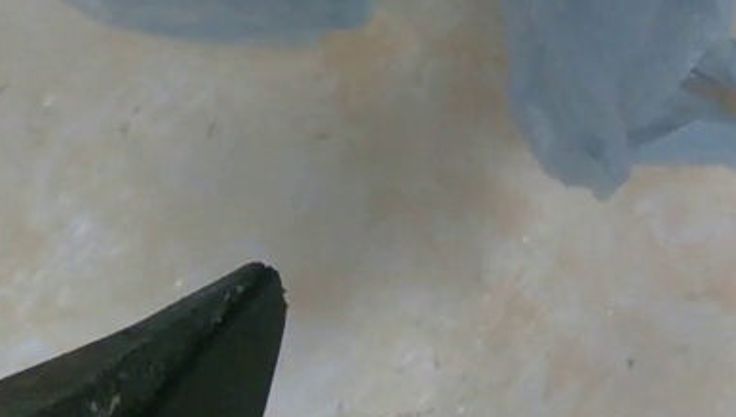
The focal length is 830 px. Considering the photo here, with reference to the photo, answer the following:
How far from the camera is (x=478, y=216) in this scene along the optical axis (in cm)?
24.4

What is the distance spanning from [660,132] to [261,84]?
0.11 meters

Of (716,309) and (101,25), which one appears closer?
(101,25)

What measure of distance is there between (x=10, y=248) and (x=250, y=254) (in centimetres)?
5.9

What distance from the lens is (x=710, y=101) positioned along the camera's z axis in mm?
238

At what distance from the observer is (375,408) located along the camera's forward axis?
247mm

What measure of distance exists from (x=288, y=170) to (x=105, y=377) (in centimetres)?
14.3

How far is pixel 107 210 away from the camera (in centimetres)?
23.6

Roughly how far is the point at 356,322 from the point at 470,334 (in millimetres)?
34

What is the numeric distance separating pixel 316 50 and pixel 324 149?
0.03 meters

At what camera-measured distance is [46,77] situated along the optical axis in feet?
0.76

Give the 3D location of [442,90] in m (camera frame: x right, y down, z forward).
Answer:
(0.022, -0.034, 0.239)

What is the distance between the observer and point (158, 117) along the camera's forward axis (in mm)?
234

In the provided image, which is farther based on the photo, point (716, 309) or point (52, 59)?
point (716, 309)

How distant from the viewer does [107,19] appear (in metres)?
0.23

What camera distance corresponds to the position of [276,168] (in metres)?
0.24

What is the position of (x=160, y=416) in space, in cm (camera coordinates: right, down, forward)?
(-2.4, 2.5, 10.7)

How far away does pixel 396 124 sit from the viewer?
0.24 m

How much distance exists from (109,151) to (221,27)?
4.4 centimetres

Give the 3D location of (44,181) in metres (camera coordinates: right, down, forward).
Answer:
(-0.082, -0.007, 0.234)
